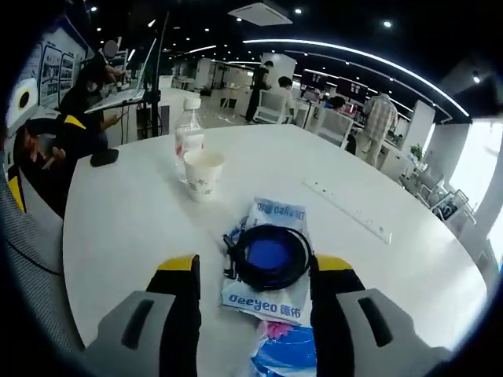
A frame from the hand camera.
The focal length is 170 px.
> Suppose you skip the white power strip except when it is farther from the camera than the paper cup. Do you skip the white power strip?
no
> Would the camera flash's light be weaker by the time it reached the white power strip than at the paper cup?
yes
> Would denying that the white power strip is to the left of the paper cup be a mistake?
no
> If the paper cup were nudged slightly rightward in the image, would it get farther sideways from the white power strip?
no
